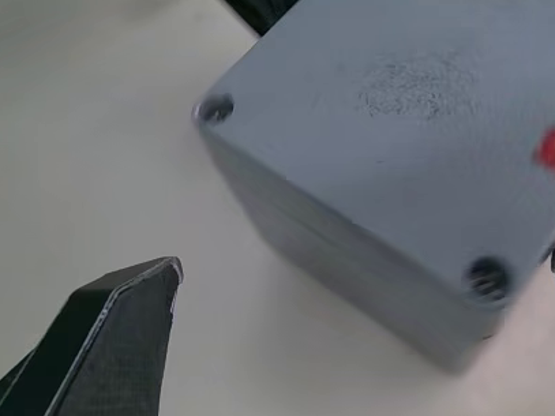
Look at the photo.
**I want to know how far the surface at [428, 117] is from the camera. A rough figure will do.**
0.11 m or so.

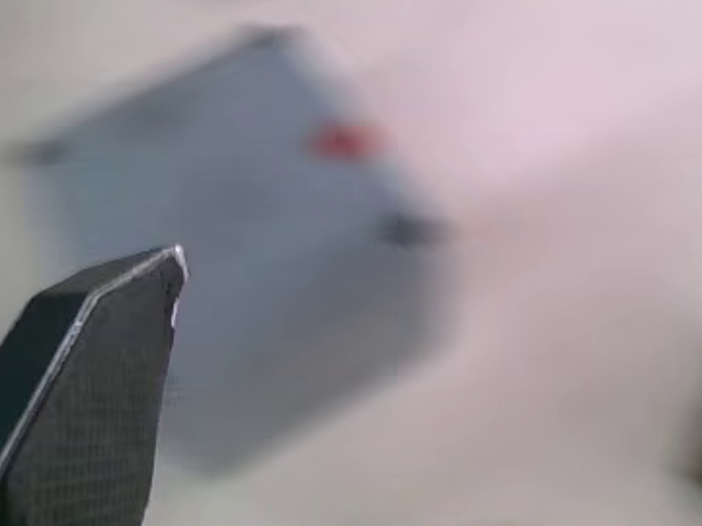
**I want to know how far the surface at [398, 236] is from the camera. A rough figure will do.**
0.15 m or so.

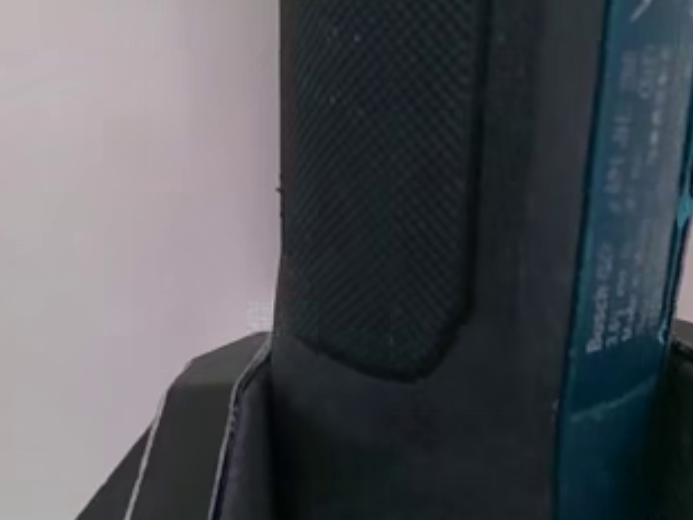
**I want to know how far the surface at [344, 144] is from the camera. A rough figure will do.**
0.07 m or so.

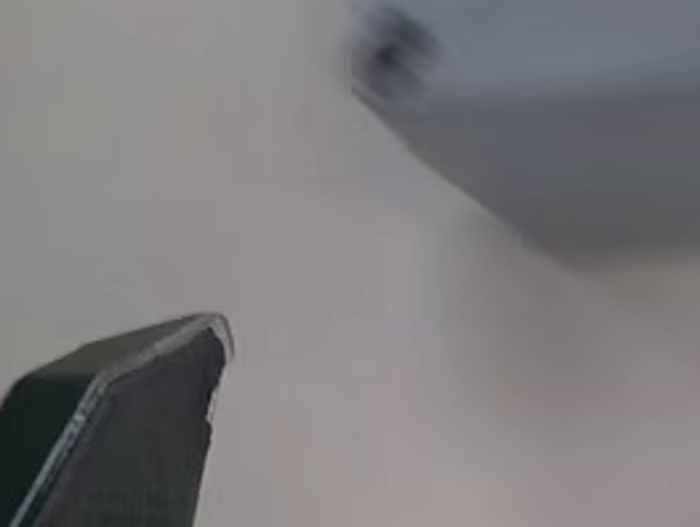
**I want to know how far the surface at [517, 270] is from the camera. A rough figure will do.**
0.15 m or so.

